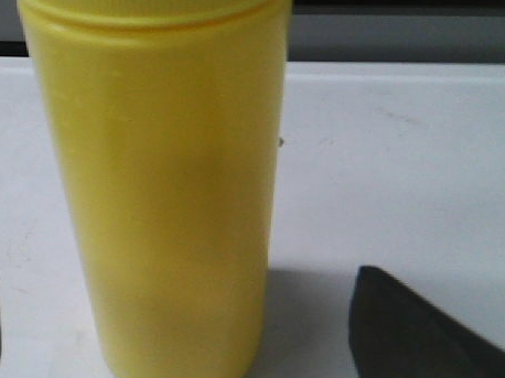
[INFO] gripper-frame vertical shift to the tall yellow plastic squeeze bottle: up by 0.06 m
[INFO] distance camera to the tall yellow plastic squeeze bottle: 0.10 m
